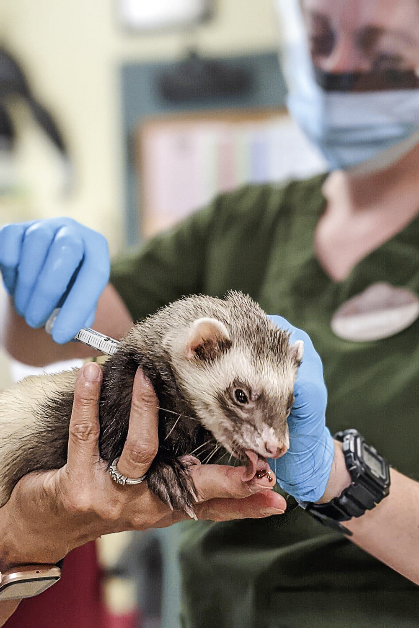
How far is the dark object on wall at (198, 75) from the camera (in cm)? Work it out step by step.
Edge pixels: (155, 80), (253, 76)
Actual size ≈ 34.0 cm
Size in pixels = √((253 − 155)² + (80 − 76)²) = 98 px
Focal length ≈ 590 px
Depth = focal length × actual size / size in pixels = 590 × 34.0 / 98 = 204.7 cm
